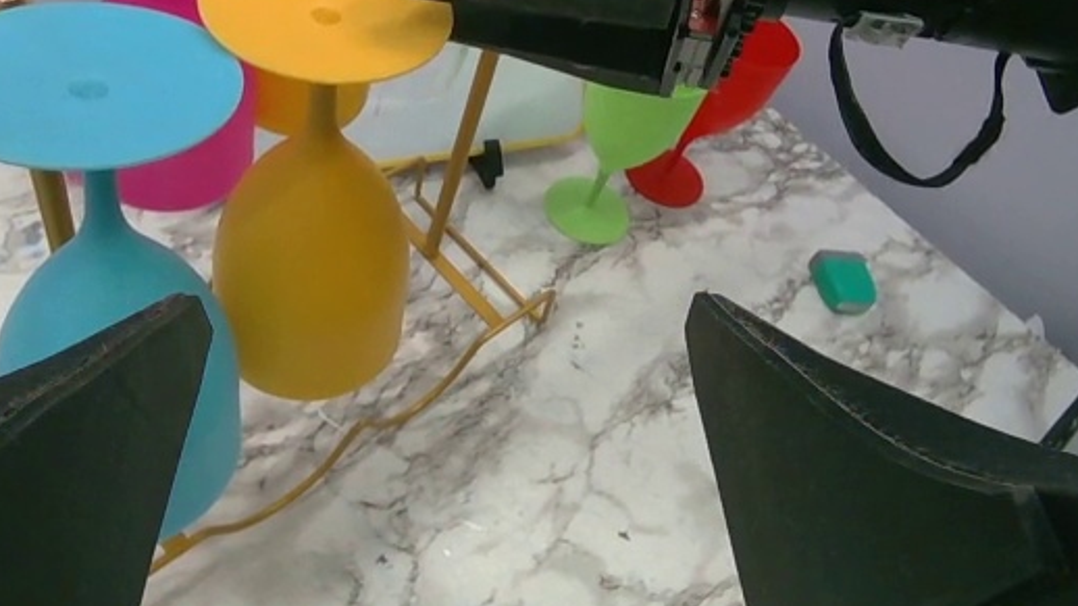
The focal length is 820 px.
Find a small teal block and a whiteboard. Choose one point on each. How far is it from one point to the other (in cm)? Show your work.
Small teal block: at (839, 273), depth ≈ 68.6 cm
Whiteboard: at (533, 107), depth ≈ 69.0 cm
Gap in the image plane ≈ 29.4 cm
Depth gap = 69.0 - 68.6 = 0.4 cm
Distance = √(gap in the image plane² + depth gap²) = √(29.4² + 0.4²) = 29.4 cm
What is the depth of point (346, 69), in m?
0.229
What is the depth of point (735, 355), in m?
0.123
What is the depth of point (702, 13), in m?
0.218
